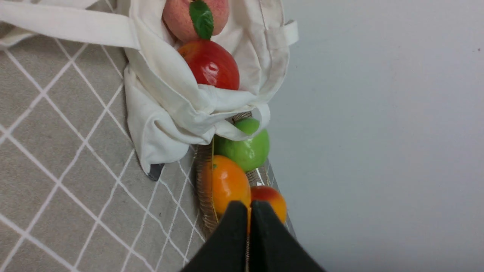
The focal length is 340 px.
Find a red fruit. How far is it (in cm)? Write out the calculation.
Pixel: (212, 64)
Edge pixels: (196, 40), (226, 88)
Span in pixels = √((226 - 196)² + (88 - 40)²) = 57 px
True span ≈ 6.2 cm
Distance = focal length × true span / span in pixels = 340 × 6.2 / 57 = 37.0 cm
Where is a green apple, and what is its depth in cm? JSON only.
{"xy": [247, 152], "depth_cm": 44.7}
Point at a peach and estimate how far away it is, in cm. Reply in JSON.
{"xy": [177, 18], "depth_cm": 36.7}
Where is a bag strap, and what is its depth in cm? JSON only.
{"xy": [71, 23], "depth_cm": 22.3}
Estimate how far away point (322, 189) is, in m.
0.81
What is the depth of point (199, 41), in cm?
36.5
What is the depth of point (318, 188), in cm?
81.6
